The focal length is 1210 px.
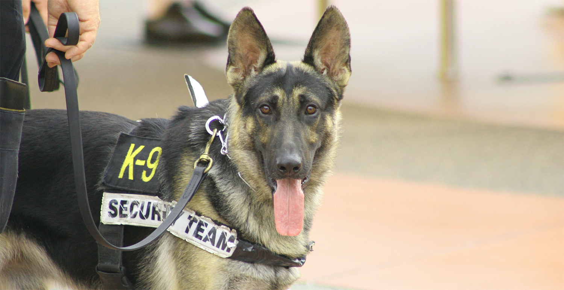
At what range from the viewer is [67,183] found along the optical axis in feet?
17.6

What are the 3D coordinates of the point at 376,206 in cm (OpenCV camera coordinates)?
(85, 56, 1092)

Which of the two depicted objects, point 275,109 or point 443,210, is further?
point 443,210

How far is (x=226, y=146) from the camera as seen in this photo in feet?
17.7

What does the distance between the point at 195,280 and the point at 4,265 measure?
0.92 m

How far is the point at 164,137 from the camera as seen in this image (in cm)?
555

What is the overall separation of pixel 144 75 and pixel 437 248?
14.6 m

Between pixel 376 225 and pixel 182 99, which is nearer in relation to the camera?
pixel 376 225

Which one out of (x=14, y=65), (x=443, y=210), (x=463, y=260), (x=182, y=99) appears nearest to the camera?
(x=14, y=65)

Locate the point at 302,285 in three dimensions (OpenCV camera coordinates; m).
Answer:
(0.13, 0.90, 7.77)

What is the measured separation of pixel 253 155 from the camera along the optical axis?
5.41 m

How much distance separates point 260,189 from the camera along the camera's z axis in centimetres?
545

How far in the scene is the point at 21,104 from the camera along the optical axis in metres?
4.37

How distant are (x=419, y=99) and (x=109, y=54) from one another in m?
9.65

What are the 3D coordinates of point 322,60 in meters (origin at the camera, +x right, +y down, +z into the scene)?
(0.19, -0.40, 5.76)

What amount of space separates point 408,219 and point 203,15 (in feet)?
66.8

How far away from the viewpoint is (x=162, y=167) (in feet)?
17.7

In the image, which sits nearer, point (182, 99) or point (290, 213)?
point (290, 213)

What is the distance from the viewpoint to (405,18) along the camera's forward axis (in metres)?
33.4

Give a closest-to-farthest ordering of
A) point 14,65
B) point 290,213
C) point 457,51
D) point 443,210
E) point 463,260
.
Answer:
point 14,65 → point 290,213 → point 463,260 → point 443,210 → point 457,51

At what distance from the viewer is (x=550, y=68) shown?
23375 millimetres

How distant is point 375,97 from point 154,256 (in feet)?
48.1

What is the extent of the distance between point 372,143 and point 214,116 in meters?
9.58
